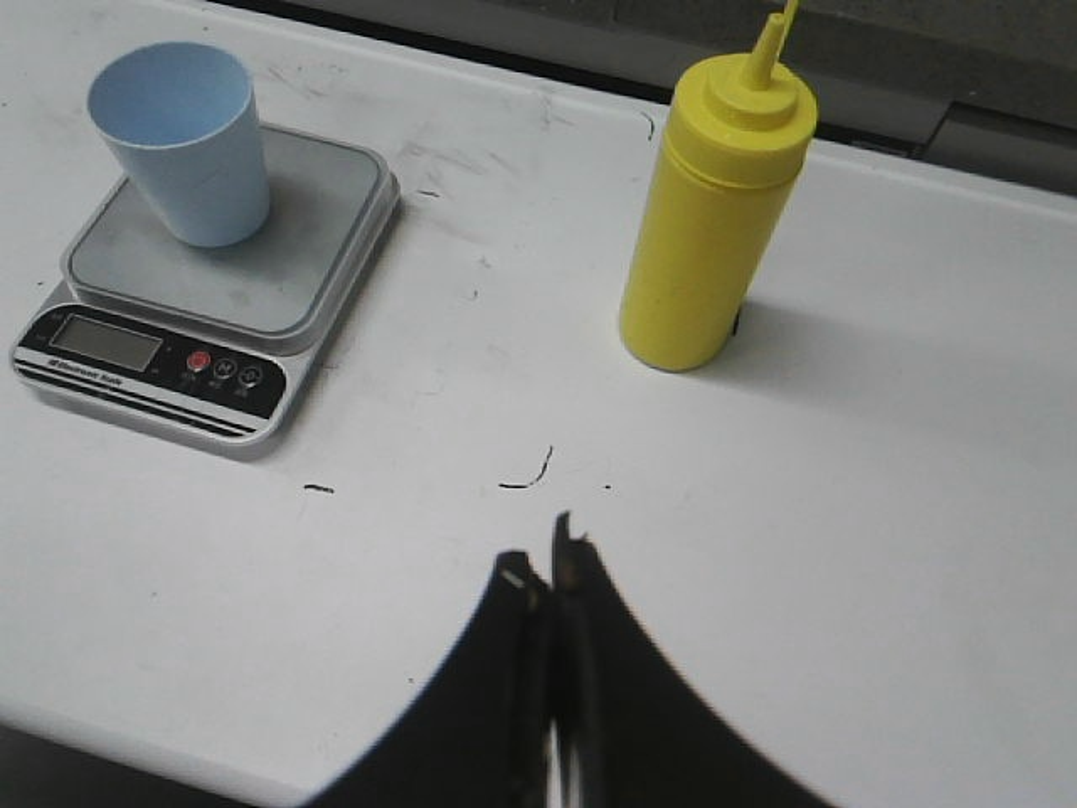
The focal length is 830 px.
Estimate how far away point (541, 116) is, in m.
0.579
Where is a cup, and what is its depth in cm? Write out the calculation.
Pixel: (170, 105)
Edge pixels: (131, 181), (253, 101)
Size in the image = √((253 - 131)² + (181 - 101)²) = 146 px
Physical size ≈ 7.2 cm
Depth = focal length · physical size / size in the image = 830 · 7.2 / 146 = 40.9 cm
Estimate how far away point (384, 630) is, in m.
0.387
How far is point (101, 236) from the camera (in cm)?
45.3
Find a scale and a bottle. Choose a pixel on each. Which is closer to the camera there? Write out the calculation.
Scale: pixel (165, 337), depth ≈ 43.8 cm
Bottle: pixel (737, 133), depth ≈ 33.2 cm
Compare the depths: 33.2 < 43.8
Closer: bottle
